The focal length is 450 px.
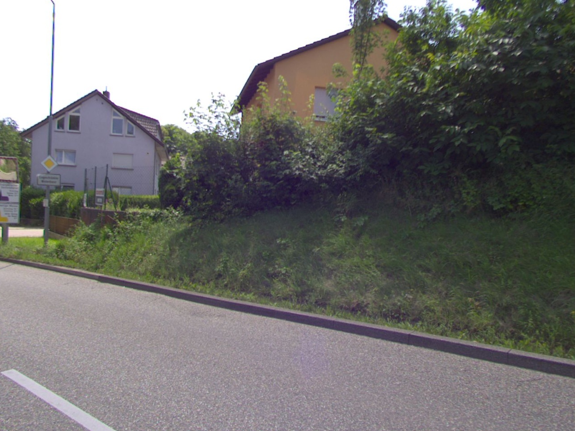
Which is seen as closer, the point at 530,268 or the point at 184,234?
the point at 530,268

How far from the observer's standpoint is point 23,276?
9448 millimetres

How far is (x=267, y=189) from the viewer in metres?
10.6

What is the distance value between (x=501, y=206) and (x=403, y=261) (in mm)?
1794

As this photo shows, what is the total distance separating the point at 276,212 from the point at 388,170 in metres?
2.51

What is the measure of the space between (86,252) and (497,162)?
8.83 metres

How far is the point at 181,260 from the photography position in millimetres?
9693

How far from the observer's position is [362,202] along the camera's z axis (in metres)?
8.73

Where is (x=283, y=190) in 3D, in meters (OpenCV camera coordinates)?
(-0.11, -0.55, 10.06)

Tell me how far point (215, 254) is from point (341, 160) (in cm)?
353

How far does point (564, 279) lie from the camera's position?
5.78m

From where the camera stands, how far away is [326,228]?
8549mm

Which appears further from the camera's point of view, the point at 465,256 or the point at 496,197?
the point at 496,197

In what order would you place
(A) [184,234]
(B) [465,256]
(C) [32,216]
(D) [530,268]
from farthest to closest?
(C) [32,216] → (A) [184,234] → (B) [465,256] → (D) [530,268]

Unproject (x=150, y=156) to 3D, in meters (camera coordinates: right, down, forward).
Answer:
(-12.02, -5.07, 38.63)

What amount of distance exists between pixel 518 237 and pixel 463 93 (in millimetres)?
2715

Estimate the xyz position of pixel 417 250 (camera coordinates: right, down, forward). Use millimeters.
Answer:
(2015, 523, 7169)

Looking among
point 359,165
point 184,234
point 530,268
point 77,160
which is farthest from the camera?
point 77,160

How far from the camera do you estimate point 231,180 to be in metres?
10.6

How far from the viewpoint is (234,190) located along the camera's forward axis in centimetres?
1065

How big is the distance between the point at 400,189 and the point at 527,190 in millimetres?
2122

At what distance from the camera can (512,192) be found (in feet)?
23.6

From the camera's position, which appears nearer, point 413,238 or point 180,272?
point 413,238
